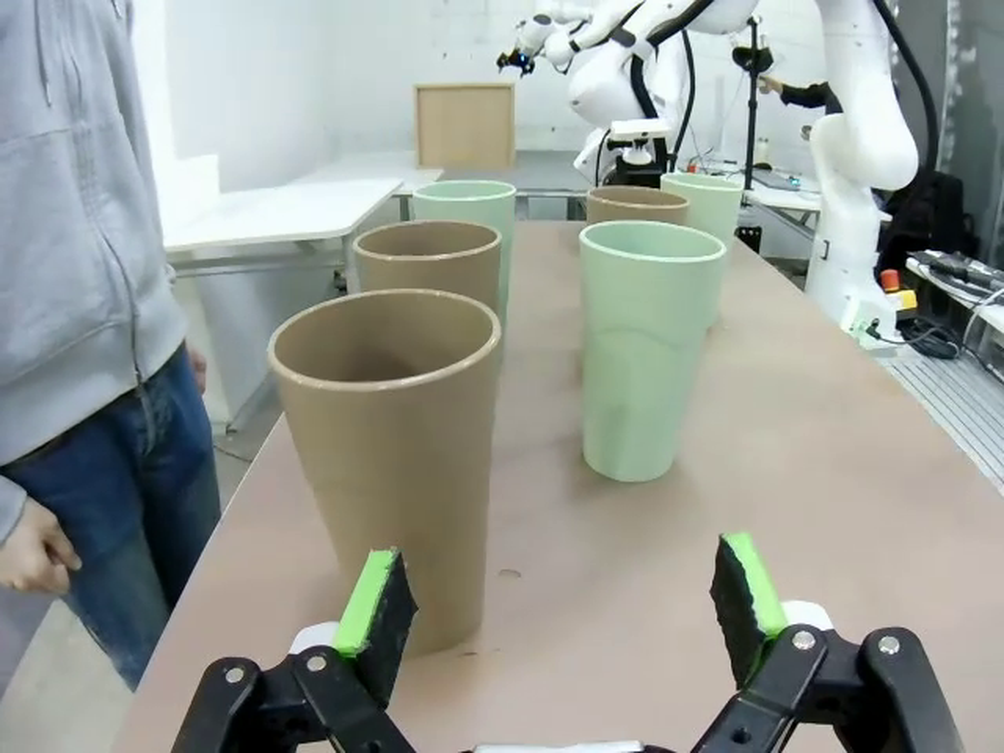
Question: After turning the image a quarter turn counterclockwise, would the brown cup at (424, 392) sit below or above the mint cup at (650, 273)?
Answer: below

Question: Turn this photo 90° to the right: does the mint cup at (650, 273) end up above or below the brown cup at (424, 392)?
Answer: below

Question: After mirroring the image top-to-bottom, which would appear higher, the brown cup at (424, 392) or the mint cup at (650, 273)?
Answer: the brown cup

Question: Cropping away the lower part of the picture bit by bit, which of the mint cup at (650, 273) or the brown cup at (424, 392) is the last to remain?
Answer: the mint cup

Question: With one ping from a sonar on the camera, would it pick up the echo off the mint cup at (650, 273) before the one off the brown cup at (424, 392)?
Answer: no

